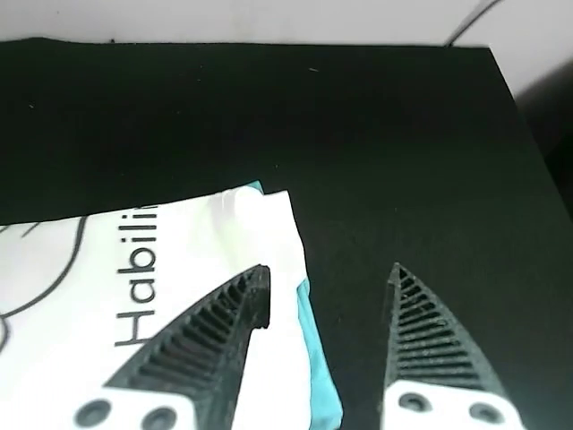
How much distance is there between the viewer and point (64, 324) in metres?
0.229

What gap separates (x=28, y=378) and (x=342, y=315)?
0.610ft

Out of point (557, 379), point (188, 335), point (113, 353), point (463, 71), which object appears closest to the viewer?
point (188, 335)

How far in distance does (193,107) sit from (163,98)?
23 mm

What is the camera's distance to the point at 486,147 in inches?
14.08

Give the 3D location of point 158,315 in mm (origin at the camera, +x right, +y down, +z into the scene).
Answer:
(-73, 63, 242)

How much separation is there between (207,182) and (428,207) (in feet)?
0.567

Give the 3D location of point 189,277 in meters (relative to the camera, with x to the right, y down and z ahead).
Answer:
(-0.058, 0.043, 0.254)

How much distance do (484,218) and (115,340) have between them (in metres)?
0.283

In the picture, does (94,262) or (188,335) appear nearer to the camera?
(188,335)

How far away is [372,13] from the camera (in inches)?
13.29

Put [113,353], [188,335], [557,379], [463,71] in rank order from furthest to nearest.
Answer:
[463,71] > [557,379] > [113,353] > [188,335]

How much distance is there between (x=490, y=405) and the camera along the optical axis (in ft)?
0.247

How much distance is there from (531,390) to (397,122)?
224 mm

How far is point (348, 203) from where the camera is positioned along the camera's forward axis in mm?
307

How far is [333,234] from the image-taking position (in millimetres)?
295

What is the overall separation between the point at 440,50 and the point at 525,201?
0.531 ft

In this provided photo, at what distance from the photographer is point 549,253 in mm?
330

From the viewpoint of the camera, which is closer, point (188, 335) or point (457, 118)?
point (188, 335)

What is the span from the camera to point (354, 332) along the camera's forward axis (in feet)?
0.891

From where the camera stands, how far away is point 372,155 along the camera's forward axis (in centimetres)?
32.9

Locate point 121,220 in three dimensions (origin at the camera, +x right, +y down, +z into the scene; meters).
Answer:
(-0.102, 0.008, 0.260)

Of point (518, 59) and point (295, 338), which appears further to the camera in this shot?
point (518, 59)
